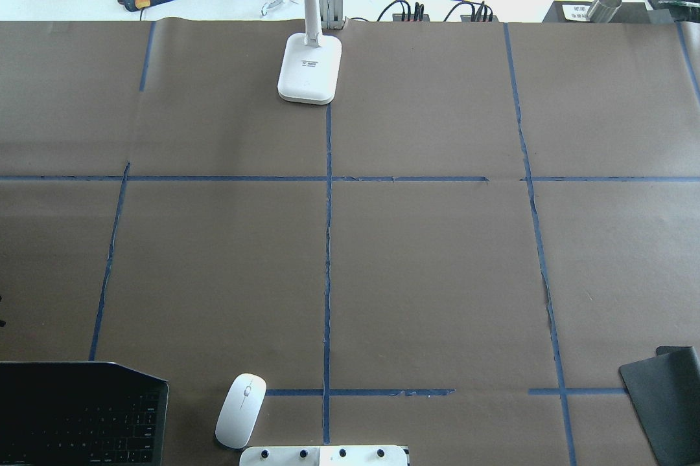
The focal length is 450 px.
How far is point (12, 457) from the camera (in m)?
0.707
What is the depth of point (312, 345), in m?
0.785
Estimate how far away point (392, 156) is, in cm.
91.6
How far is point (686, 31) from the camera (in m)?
1.030
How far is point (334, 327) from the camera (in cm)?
79.0
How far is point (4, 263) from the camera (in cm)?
82.7
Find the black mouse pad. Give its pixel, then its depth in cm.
(673, 402), 75.5 cm
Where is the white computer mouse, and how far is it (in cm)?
(245, 397), 72.9 cm
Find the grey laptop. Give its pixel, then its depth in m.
(38, 413), 0.731 m
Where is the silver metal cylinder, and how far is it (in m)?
(602, 11), 1.079 m
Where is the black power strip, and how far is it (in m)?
(419, 13), 1.109 m
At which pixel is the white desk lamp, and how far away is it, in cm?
(308, 74), 95.7 cm
